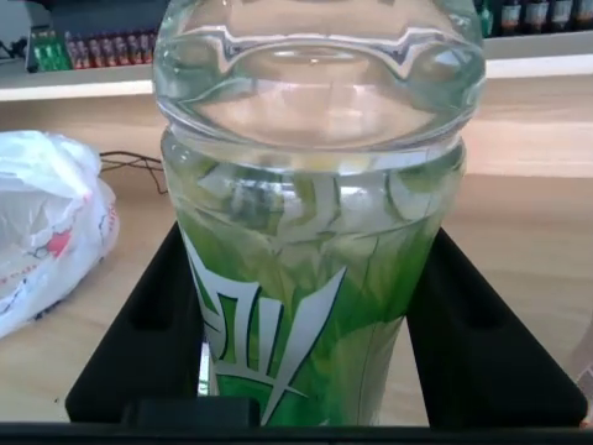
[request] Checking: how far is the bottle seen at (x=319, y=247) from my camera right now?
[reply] It's roughly 7.7 cm from the lens.
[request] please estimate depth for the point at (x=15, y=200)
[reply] 53.7 cm from the camera.
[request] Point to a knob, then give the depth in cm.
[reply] I don't see a knob.
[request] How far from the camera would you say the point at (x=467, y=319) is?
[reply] Estimated at 8.5 cm.
